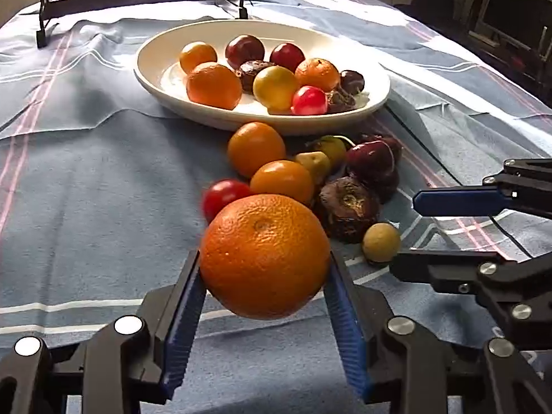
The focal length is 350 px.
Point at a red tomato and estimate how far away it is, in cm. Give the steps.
Location: (222, 193)
Edges: (202, 209), (243, 182)
Size in the image = √((243 − 202)² + (209 − 182)²) = 49 px
Real size ≈ 2.7 cm
Distance from the camera = focal length × real size / size in the image = 350 × 2.7 / 49 = 19.3 cm
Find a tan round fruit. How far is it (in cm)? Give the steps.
Location: (274, 86)
Edges: (255, 80), (292, 96)
Size in the image = √((292 − 255)² + (96 − 80)²) = 40 px
Real size ≈ 3.4 cm
Distance from the camera = focal length × real size / size in the image = 350 × 3.4 / 40 = 29.8 cm
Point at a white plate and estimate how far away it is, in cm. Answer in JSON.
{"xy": [156, 69], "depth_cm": 32.3}
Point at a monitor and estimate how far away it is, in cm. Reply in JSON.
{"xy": [518, 13], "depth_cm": 116.0}
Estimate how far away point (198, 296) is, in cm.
10.0
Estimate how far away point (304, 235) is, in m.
0.105
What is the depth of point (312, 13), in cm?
65.5
